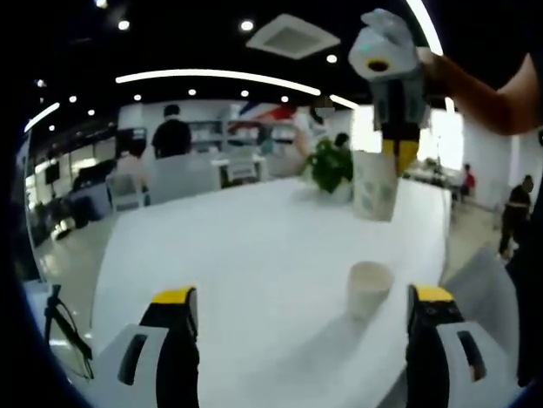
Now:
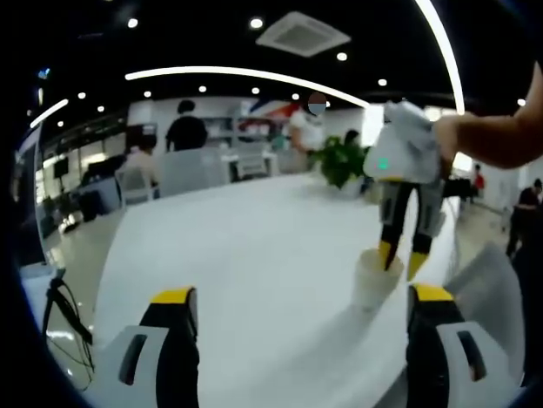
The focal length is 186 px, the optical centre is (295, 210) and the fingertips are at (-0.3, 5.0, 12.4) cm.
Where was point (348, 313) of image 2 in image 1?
[342, 321]
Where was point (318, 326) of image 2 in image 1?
[314, 334]
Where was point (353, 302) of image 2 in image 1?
[347, 310]
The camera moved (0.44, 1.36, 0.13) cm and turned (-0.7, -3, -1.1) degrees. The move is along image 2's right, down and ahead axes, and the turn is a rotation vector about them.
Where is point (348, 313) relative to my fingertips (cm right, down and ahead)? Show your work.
In image 1: (342, 321)
Lens distortion: too large to triangulate
Estimated depth ≈ 28.5 cm
Right of the camera ≈ 9.5 cm
Down from the camera ≈ 18.4 cm
Offset = (right, down, depth) − fingertips = (9.5, 18.4, 28.5) − (-0.3, 5.0, 12.4) = (9.8, 13.4, 16.1) cm
Would the fingertips close on that exact spot? no
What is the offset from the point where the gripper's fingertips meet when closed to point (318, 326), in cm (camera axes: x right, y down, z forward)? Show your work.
In image 1: (314, 334)
Lens distortion: too large to triangulate
Estimated depth ≈ 26.1 cm
Right of the camera ≈ 3.9 cm
Down from the camera ≈ 19.2 cm
Offset = (right, down, depth) − fingertips = (3.9, 19.2, 26.1) − (-0.3, 5.0, 12.4) = (4.2, 14.2, 13.7) cm
Would the fingertips close on that exact spot? no
